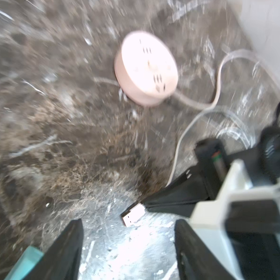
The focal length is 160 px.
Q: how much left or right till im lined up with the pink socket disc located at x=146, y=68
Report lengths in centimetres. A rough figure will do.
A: 3 cm right
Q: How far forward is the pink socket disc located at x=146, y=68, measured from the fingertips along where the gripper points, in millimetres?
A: Roughly 187 mm
